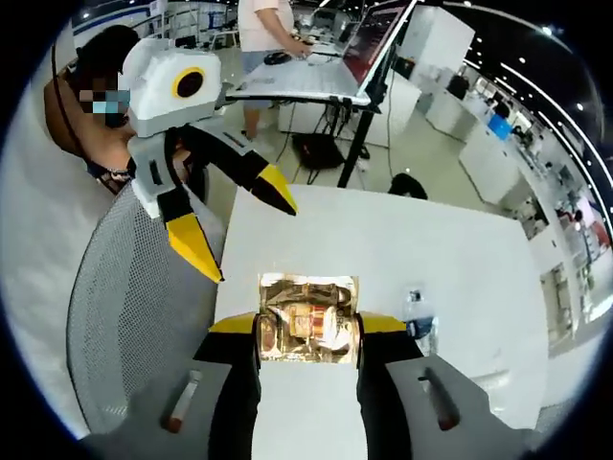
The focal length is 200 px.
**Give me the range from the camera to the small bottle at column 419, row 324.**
About 11.3 inches

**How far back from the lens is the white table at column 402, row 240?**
About 15.1 inches

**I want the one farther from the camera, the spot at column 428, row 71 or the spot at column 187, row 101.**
The spot at column 428, row 71

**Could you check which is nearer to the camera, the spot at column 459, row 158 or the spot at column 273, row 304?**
The spot at column 273, row 304

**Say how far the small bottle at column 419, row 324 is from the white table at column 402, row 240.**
About 6.8 inches

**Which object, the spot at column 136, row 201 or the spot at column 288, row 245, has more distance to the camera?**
The spot at column 288, row 245

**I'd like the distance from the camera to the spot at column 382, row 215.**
About 16.1 inches

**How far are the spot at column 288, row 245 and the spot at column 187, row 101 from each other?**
About 10.5 inches

